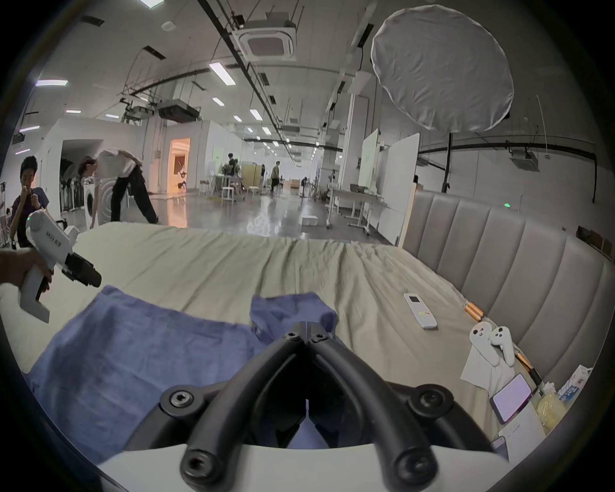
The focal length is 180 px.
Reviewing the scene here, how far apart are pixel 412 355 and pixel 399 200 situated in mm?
2717

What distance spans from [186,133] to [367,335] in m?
8.149

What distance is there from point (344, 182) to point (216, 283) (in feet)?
18.423

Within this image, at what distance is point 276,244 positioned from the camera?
0.775 metres

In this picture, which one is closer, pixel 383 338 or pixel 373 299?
pixel 383 338

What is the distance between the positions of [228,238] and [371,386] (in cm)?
81.3

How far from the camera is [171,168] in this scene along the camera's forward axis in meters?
5.471

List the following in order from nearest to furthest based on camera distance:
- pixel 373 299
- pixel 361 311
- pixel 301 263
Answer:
pixel 361 311 → pixel 373 299 → pixel 301 263

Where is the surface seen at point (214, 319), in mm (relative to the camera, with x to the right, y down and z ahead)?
(-189, 149, 319)

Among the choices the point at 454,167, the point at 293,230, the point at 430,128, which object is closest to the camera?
the point at 430,128

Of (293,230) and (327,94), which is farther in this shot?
(327,94)

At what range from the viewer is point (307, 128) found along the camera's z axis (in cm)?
661.4

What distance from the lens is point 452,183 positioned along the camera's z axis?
20.754 feet

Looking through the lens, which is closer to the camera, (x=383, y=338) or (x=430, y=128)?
(x=383, y=338)

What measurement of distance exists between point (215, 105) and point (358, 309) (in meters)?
8.514

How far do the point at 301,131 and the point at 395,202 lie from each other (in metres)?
5.949

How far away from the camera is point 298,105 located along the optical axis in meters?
6.085

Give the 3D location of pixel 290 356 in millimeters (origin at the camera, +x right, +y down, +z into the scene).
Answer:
(-8, 53, 77)

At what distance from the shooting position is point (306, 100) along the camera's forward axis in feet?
19.200

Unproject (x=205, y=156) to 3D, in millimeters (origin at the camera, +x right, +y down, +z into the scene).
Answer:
(-3767, -3316, 5511)

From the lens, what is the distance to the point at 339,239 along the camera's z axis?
2768mm

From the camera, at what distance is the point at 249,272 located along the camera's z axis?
520 mm

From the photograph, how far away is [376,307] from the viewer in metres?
0.427
